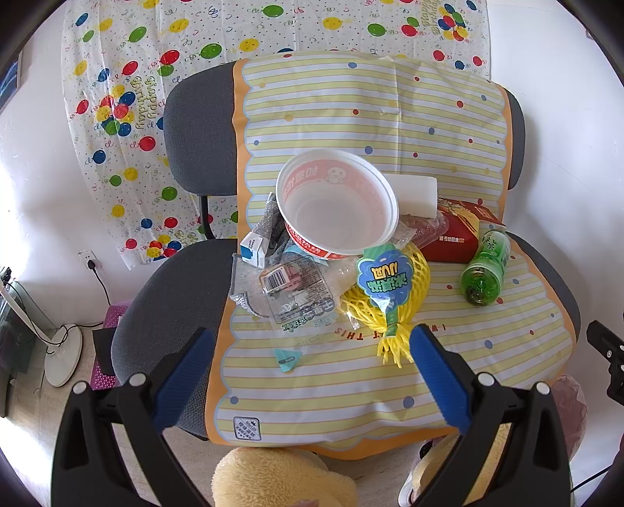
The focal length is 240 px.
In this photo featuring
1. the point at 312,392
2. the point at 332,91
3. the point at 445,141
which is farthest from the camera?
the point at 445,141

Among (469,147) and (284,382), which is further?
(469,147)

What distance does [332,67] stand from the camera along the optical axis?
0.973 feet

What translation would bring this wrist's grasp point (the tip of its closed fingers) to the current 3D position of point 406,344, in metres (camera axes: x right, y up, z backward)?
(0.094, -0.046, -0.084)

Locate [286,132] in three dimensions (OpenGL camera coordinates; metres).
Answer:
(-0.040, 0.213, -0.350)

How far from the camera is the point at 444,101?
31.8 centimetres

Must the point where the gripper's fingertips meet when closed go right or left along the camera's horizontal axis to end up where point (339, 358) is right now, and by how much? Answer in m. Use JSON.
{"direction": "right", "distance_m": 0.031}

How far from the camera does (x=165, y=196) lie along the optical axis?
1.857ft

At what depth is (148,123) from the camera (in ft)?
1.367

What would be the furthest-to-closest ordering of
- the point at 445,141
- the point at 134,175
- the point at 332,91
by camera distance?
1. the point at 134,175
2. the point at 445,141
3. the point at 332,91

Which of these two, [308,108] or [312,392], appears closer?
[312,392]

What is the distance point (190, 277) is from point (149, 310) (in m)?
0.091

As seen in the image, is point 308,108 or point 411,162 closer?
point 308,108

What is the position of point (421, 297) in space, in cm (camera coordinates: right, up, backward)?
(13.1, -4.1, -26.2)

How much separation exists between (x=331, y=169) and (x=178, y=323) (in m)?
0.299

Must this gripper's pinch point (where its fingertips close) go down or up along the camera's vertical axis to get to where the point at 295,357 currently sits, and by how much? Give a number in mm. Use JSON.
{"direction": "down", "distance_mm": 69}

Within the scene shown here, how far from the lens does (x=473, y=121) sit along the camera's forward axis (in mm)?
328

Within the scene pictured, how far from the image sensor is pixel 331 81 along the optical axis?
30.7cm

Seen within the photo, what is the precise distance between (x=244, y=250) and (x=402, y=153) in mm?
309

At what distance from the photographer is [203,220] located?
467 millimetres

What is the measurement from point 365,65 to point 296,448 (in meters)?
0.539

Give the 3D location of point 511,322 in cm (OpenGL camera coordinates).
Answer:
(29.2, -8.8, -25.0)

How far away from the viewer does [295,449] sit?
0.199 meters

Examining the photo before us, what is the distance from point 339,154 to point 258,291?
0.198 meters

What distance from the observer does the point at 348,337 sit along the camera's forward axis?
0.857ft

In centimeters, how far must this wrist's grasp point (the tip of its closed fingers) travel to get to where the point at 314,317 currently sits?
13.8

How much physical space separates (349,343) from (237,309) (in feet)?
0.510
